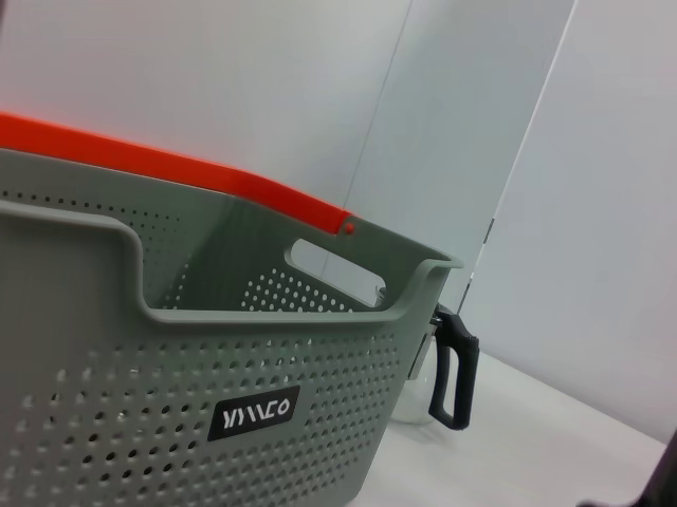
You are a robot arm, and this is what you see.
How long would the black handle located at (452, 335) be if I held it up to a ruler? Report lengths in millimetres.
109 mm.
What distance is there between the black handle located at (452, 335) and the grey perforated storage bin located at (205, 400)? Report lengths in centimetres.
36.0 cm.
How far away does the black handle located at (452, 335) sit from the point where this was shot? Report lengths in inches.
24.4 in.
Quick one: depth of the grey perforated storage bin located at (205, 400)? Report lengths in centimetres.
30.5 cm.
